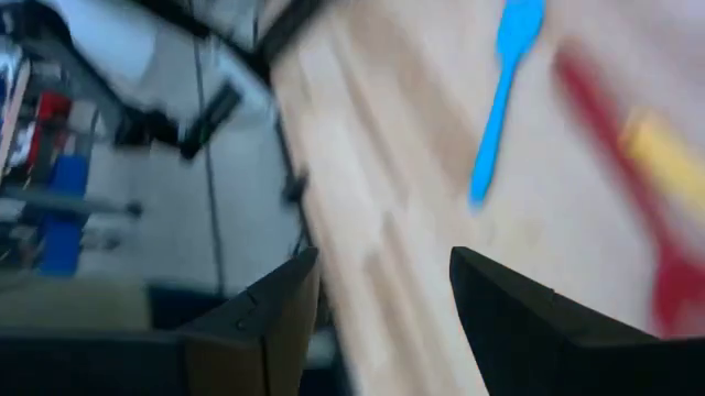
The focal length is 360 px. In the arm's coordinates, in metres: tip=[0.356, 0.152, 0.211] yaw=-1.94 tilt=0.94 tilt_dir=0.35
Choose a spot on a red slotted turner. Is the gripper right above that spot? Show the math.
Red slotted turner: at (679, 287)
Spot straight below the gripper: (564, 287)
Error right in the picture: about 0.064 m
Error up in the picture: about -0.003 m
Picture right, in the arm's axes = (cos(yaw), sin(yaw)) = (cos(-1.94), sin(-1.94)) = (-0.361, -0.933)
Picture up, in the arm's axes = (-sin(yaw), cos(yaw)) = (0.933, -0.361)
Move = error right * picture right + error up * picture up = 0.064 * (-0.361, -0.933) + (-0.003) * (0.933, -0.361) = (-0.026, -0.059) m
Target = tip + move = (0.356, 0.152) + (-0.026, -0.059) = (0.330, 0.093) m
Length of the move = sqrt((-0.026)^2 + (-0.059)^2) = 0.064 m
Lined up (within 0.02 m)? 0.064 >= 0.02, so no
